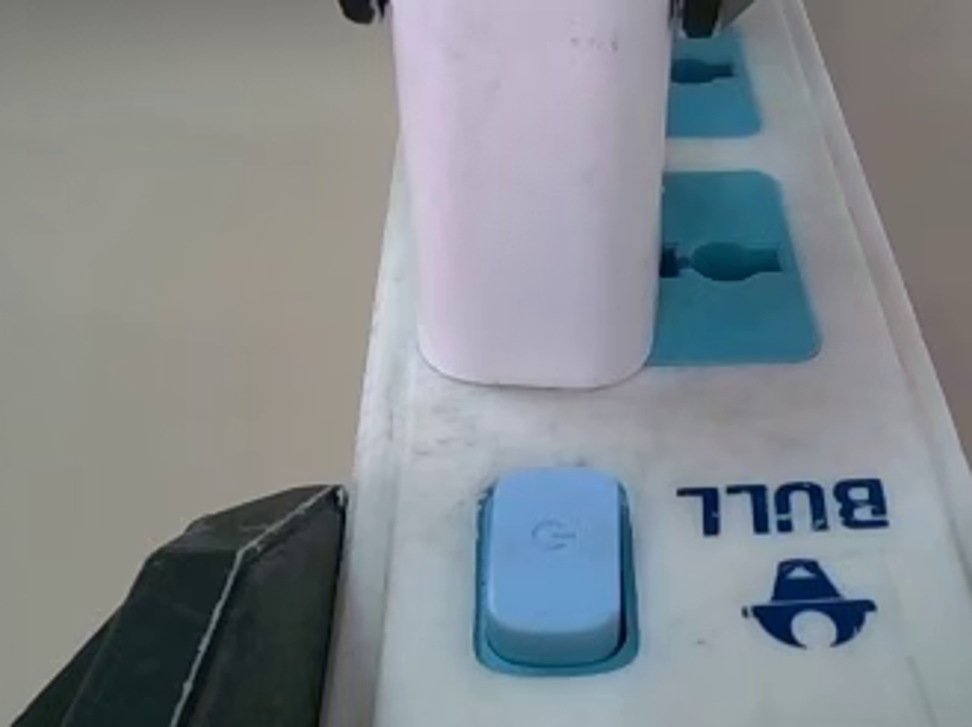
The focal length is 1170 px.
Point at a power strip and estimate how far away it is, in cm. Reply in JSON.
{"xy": [825, 713], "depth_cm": 8.6}
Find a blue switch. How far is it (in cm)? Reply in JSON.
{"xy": [550, 604], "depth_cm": 9.0}
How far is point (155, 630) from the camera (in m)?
0.07
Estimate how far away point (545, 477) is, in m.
0.10
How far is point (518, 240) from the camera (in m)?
0.10
